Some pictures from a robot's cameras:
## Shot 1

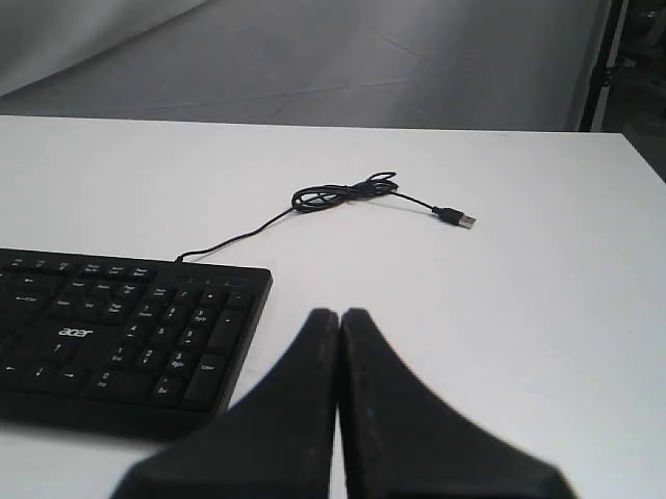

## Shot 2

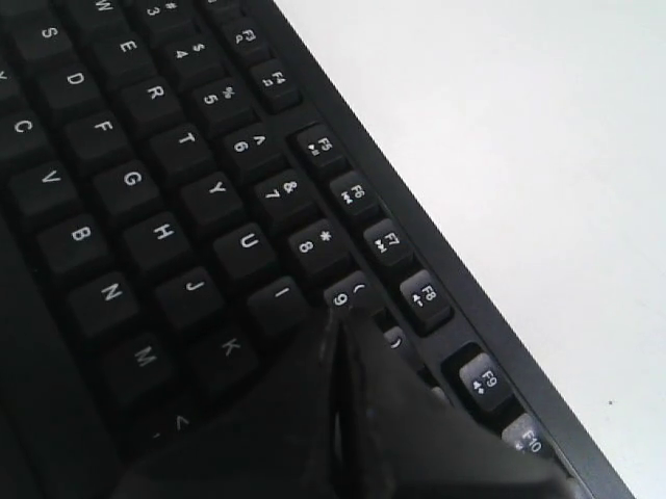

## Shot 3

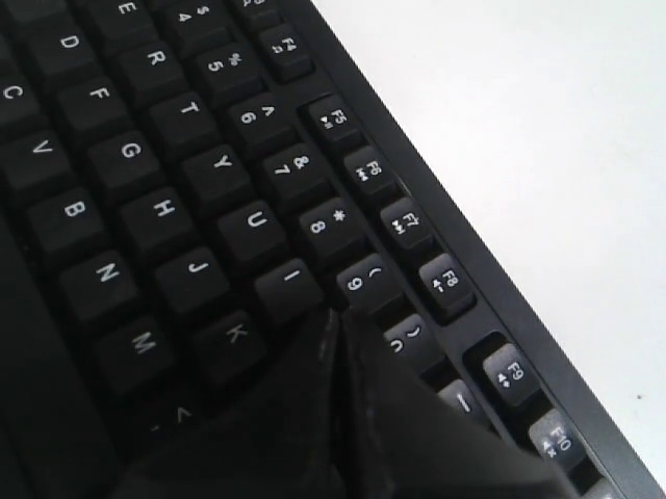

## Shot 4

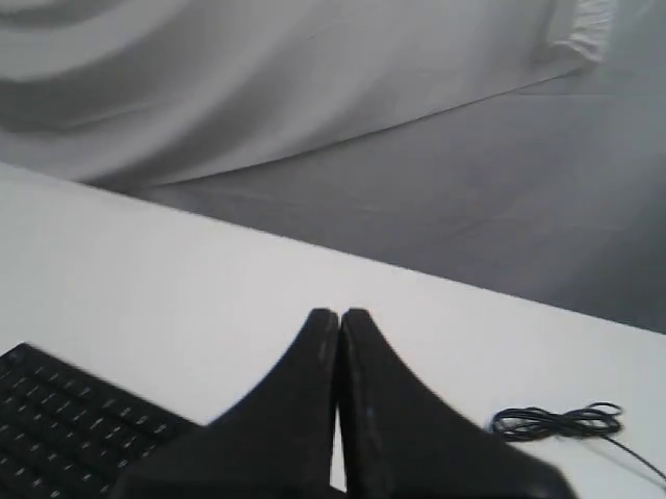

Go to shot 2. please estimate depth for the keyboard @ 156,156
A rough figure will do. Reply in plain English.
The camera is 6in from the keyboard @ 156,156.
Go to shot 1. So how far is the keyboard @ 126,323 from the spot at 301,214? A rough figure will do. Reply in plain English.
8in
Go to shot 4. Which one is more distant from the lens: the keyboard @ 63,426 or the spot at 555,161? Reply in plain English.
It's the spot at 555,161.
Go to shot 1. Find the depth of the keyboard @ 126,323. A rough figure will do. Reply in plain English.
Somewhere near 14in.
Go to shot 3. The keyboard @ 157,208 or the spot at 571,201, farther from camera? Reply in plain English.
The spot at 571,201 is more distant.
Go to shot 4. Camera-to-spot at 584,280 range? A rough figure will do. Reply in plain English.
Somewhere near 42in.
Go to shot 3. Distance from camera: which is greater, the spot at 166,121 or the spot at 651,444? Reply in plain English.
My answer is the spot at 651,444.
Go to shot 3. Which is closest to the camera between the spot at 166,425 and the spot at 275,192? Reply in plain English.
That would be the spot at 166,425.
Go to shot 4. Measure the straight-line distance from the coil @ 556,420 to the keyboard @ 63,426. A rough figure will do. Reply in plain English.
The distance is about 16in.
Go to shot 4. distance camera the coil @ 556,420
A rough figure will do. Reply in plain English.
Roughly 18in.
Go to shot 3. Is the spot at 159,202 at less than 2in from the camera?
No
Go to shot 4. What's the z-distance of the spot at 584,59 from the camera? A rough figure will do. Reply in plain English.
That's 37in.
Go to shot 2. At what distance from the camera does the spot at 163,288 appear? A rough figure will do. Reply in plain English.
About 5in.
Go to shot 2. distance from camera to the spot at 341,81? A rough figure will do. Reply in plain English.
It's about 8in away.
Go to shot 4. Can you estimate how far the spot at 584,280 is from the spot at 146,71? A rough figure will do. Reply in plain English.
Estimated: 41in.
